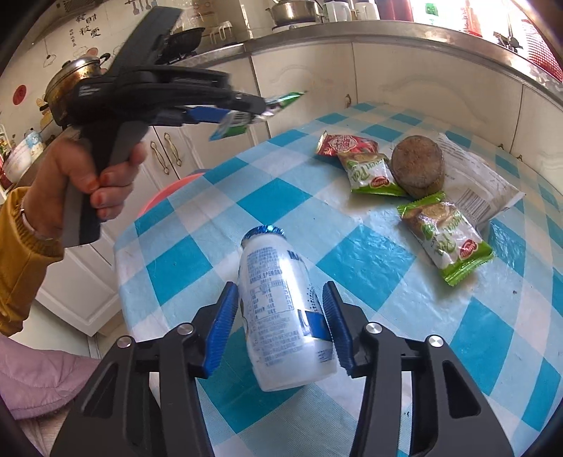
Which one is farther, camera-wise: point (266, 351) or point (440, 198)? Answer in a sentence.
Of point (266, 351) and point (440, 198), the one with the larger depth is point (440, 198).
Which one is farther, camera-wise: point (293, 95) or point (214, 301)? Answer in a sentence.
Of point (293, 95) and point (214, 301), the one with the larger depth is point (293, 95).
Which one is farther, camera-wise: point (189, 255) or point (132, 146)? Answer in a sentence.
Of point (189, 255) and point (132, 146), the one with the larger depth is point (189, 255).
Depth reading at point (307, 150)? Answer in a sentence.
The scene depth at point (307, 150) is 275 millimeters.
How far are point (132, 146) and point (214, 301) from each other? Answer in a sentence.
Measured in 3D, the distance from point (132, 146) to point (214, 301) is 140 millimeters.
